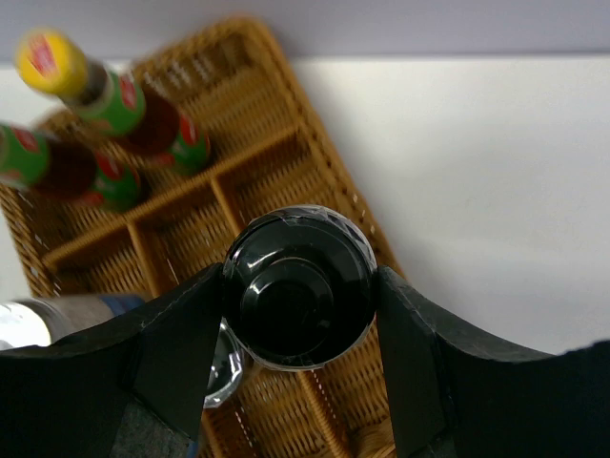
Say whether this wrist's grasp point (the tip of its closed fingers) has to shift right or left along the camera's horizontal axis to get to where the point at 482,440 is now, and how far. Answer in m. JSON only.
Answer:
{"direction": "right", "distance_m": 0.032}

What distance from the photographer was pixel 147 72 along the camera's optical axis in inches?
13.45

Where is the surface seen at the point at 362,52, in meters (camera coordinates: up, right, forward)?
(0.175, 0.050, 0.373)

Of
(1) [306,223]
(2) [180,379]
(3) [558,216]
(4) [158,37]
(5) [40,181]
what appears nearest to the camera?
(2) [180,379]

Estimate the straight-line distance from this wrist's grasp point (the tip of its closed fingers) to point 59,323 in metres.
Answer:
0.17

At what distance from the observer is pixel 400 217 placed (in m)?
0.35

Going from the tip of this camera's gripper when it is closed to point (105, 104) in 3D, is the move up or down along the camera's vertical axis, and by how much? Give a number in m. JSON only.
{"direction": "up", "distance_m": 0.092}

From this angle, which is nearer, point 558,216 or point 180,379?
point 180,379

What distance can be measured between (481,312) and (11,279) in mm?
473

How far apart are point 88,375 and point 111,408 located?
0.01 m

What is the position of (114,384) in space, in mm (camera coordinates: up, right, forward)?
(-29, -36, 68)

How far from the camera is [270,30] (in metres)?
0.35

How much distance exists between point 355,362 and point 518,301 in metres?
0.15

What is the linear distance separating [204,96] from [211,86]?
13mm

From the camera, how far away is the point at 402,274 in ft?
0.96

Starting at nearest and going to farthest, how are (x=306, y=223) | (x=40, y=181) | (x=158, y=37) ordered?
1. (x=306, y=223)
2. (x=40, y=181)
3. (x=158, y=37)

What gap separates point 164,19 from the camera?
34.2 cm

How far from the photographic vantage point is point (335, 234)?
0.424ft

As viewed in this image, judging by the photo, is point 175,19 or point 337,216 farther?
point 175,19

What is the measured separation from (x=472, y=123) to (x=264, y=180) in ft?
0.68

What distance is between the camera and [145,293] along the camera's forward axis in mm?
361

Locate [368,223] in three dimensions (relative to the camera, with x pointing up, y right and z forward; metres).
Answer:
(0.003, 0.044, 0.296)

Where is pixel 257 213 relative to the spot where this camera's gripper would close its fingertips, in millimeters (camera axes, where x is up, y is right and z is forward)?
(32, -47, 211)

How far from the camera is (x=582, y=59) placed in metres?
0.36

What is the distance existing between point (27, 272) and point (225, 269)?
0.29 meters

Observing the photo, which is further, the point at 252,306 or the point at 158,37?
the point at 158,37

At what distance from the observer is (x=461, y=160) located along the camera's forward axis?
1.160ft
